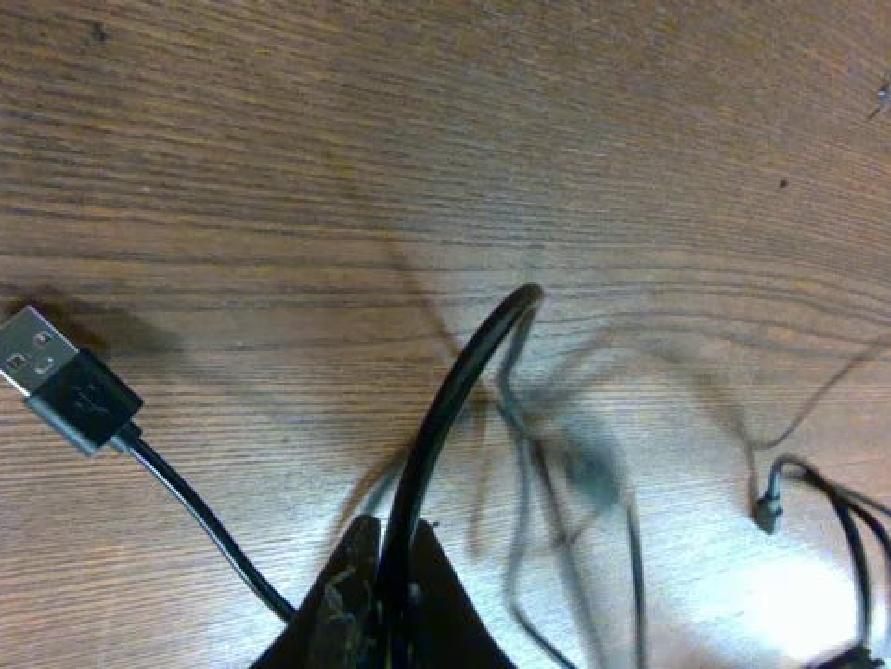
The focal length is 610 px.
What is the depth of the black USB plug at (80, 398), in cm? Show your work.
Actual size ≈ 3.4 cm
Edge pixels: (0, 327), (129, 442)
Size in the image = sqrt((129 - 0)^2 + (442 - 327)^2) = 173 px
Distance = focal length * actual size / size in the image = 610 * 3.4 / 173 = 12.0 cm
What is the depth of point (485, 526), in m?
0.213
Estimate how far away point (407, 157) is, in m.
0.138
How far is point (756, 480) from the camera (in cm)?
30.3
